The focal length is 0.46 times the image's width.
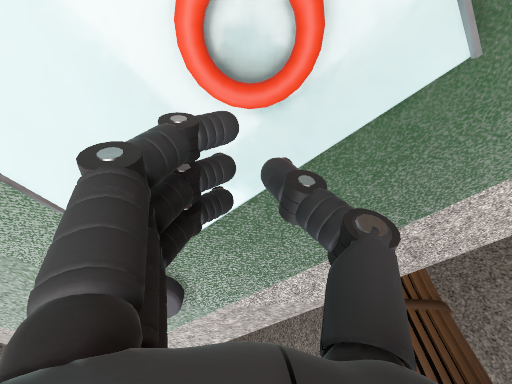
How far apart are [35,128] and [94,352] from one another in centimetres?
36.3

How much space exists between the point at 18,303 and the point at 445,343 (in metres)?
1.109

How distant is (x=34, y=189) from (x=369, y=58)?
17.99 inches

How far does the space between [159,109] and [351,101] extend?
0.217 metres

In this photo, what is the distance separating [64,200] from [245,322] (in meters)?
0.506

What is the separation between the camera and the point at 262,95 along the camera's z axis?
0.813 feet

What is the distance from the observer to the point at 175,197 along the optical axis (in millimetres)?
102

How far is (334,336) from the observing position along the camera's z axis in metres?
0.065

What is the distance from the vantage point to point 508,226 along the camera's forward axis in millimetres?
436

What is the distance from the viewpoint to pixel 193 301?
56.3cm

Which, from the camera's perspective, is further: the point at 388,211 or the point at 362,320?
the point at 388,211

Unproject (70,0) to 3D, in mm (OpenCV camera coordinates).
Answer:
(-164, -170, 219)

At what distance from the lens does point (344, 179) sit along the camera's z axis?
357 mm

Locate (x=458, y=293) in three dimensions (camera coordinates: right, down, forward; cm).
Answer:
(125.5, 62.9, 153.5)

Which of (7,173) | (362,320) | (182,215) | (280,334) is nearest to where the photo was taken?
(362,320)

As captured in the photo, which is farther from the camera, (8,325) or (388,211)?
(8,325)

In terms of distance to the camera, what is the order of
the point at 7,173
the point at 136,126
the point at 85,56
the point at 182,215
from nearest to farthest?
the point at 182,215 → the point at 85,56 → the point at 136,126 → the point at 7,173

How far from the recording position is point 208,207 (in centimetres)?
13.2

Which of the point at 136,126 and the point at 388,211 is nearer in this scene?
the point at 136,126

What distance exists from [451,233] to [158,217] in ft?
1.731

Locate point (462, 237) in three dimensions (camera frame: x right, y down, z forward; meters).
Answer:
(0.377, 0.083, 0.452)

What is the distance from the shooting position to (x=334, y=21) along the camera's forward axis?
0.760ft

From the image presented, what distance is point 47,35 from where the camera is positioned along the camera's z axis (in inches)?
9.27
